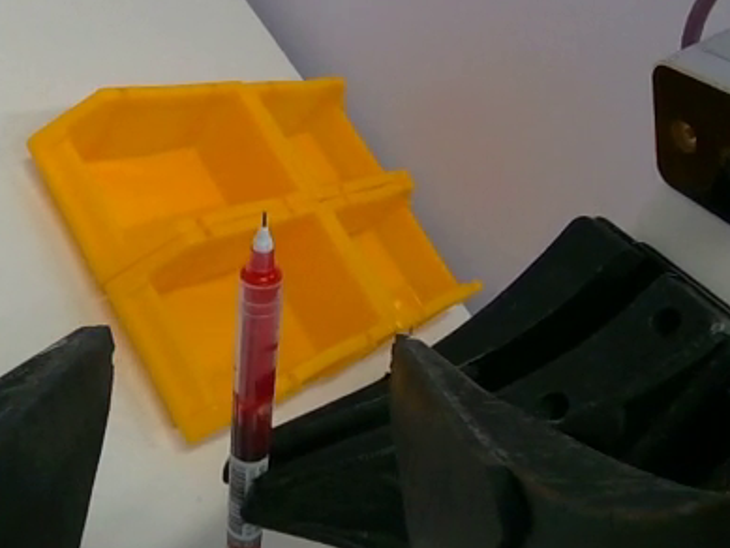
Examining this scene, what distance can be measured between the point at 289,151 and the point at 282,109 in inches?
3.54

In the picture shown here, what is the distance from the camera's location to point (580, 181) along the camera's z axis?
0.741 meters

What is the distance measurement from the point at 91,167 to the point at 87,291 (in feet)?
0.357

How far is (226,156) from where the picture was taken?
612 millimetres

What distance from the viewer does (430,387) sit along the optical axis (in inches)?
4.41

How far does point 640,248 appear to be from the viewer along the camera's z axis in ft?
0.682

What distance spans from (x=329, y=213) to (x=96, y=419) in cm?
45.5

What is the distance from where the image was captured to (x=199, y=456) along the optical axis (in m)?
0.484

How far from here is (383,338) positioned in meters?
0.556

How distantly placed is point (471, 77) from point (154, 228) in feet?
1.243

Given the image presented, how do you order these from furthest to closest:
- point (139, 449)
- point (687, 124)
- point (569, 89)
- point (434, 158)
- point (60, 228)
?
point (434, 158), point (569, 89), point (60, 228), point (139, 449), point (687, 124)

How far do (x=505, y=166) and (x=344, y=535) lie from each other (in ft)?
2.049

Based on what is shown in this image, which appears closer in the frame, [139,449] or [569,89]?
[139,449]

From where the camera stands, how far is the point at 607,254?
204mm

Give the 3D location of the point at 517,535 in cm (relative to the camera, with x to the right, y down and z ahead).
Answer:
(1.4, 2.5, 7.2)

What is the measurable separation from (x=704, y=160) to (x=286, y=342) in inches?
16.59

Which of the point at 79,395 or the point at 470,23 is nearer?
the point at 79,395

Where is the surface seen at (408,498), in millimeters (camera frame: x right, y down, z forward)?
(7, 38, 128)

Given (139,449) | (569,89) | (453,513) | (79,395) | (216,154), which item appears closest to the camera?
(453,513)

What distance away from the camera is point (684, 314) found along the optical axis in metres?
0.183

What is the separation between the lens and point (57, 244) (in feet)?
1.611

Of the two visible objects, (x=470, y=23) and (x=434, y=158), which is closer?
(x=470, y=23)

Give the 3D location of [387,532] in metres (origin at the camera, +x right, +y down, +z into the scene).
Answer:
(0.006, 0.068, 0.198)
